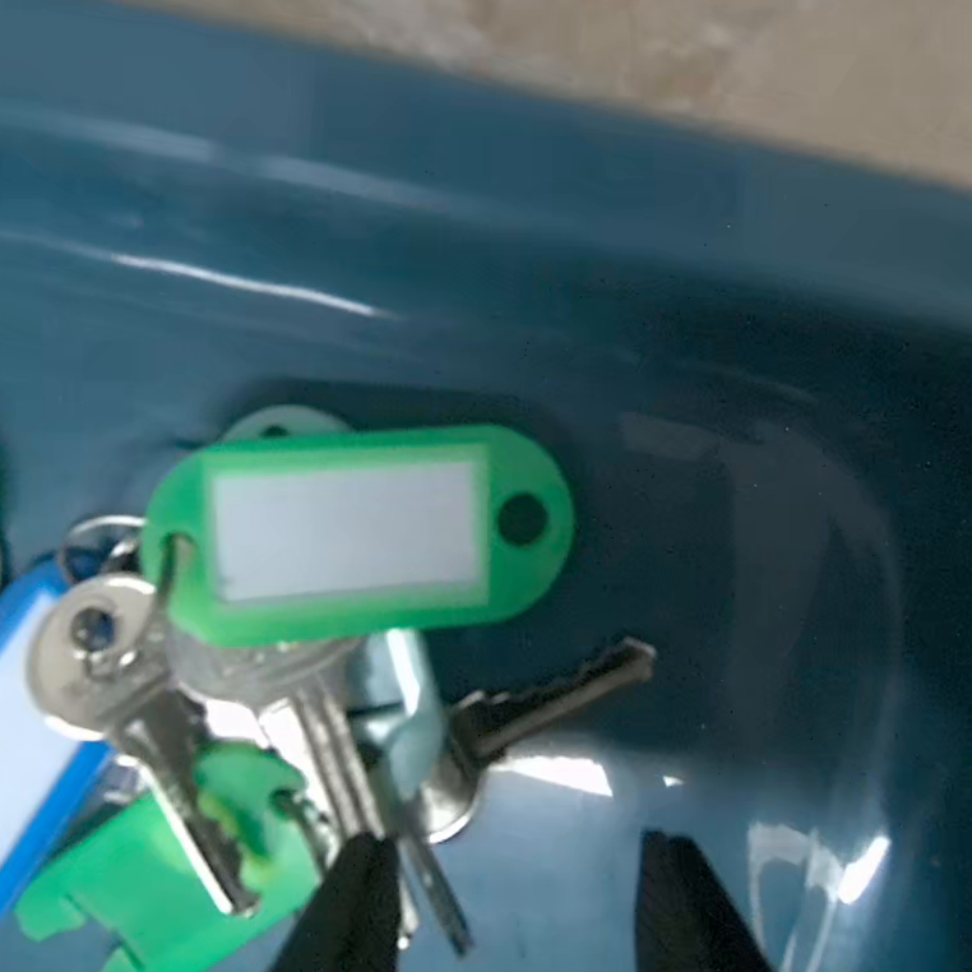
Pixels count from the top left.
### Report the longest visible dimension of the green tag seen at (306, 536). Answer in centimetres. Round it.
5 centimetres

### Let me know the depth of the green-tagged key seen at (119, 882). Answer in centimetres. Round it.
11 centimetres

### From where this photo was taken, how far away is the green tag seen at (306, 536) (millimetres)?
100 millimetres

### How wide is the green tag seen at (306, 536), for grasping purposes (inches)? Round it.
1 inch

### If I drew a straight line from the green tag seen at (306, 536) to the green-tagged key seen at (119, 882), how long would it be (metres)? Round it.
0.05 metres

